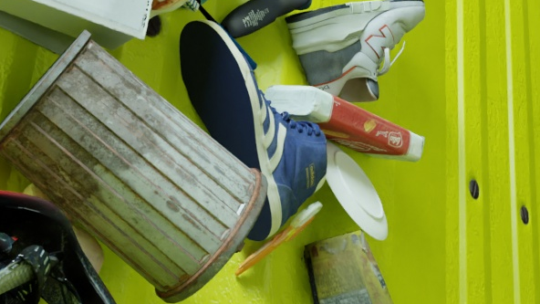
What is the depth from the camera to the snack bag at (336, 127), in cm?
99.7
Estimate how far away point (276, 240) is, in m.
0.879
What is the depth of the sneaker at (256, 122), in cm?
88.0
